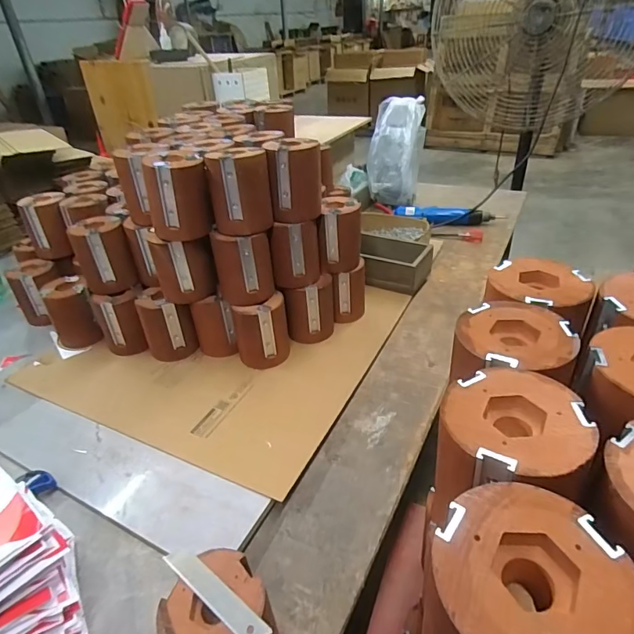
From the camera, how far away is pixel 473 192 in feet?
4.013

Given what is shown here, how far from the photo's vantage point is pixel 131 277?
0.699 m

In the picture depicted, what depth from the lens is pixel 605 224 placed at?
2.332 meters

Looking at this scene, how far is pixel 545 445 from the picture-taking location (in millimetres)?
223

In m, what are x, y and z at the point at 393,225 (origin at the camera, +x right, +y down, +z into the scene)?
(0.176, -0.210, 1.006)

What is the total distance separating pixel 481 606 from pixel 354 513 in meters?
0.324

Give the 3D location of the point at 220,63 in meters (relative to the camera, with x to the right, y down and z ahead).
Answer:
(-0.247, -0.646, 1.115)

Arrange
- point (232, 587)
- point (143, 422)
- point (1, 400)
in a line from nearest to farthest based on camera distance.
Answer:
point (232, 587), point (143, 422), point (1, 400)

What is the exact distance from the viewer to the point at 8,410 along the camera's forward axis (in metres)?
0.629

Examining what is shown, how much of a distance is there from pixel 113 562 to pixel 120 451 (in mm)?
139

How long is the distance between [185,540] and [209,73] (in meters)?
1.099

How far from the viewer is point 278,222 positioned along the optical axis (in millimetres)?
622

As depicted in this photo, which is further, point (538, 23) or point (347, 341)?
point (538, 23)

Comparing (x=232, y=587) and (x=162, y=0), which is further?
(x=162, y=0)

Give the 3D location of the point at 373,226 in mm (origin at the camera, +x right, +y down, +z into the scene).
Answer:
(132, -210, 1015)

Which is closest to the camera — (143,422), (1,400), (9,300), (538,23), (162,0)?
(143,422)

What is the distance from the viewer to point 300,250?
2.093 feet

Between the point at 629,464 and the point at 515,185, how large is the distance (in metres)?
1.390

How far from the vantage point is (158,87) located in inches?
46.82

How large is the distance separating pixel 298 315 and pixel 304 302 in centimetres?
2.6

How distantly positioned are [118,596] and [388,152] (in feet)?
3.414

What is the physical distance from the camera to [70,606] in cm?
37.0

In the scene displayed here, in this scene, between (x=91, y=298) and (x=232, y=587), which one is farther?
(x=91, y=298)
